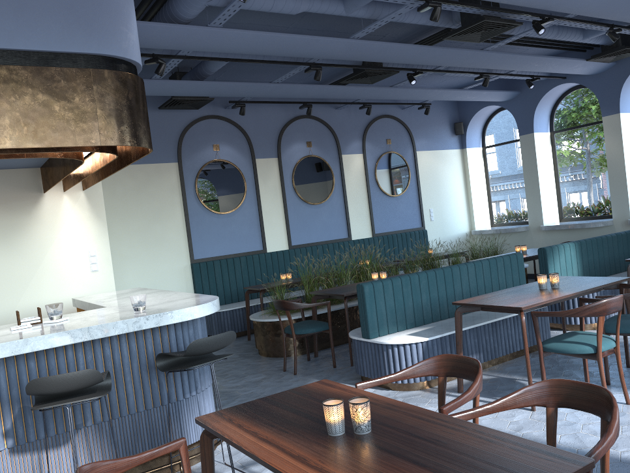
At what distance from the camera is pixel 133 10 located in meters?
4.09

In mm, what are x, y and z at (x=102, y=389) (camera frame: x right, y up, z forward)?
(-1185, -855, 3219)

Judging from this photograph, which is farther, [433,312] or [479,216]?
[479,216]

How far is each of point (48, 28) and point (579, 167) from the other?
9303 mm

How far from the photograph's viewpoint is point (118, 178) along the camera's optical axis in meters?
8.20

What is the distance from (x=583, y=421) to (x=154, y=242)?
627 centimetres

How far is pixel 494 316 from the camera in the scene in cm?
553

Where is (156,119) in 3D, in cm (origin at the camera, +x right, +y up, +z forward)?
(-233, 173, 854)

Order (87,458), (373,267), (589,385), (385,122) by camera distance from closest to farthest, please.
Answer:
(589,385), (87,458), (373,267), (385,122)

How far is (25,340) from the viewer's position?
3178mm

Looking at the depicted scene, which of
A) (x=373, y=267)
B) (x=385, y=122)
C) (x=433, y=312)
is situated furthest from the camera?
(x=385, y=122)

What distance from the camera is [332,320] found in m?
7.07

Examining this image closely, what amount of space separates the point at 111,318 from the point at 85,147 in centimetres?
119

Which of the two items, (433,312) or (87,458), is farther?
(433,312)

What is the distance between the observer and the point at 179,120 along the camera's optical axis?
872 centimetres

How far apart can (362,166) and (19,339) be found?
26.2ft

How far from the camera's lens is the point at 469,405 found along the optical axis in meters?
4.45

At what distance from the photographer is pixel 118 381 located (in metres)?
3.65

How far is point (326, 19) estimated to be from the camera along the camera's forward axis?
685 centimetres

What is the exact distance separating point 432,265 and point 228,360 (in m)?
3.39

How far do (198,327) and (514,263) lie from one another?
12.1 feet

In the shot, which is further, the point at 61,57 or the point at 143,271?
the point at 143,271

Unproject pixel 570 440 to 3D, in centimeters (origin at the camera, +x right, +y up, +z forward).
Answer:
(160, -127, 361)
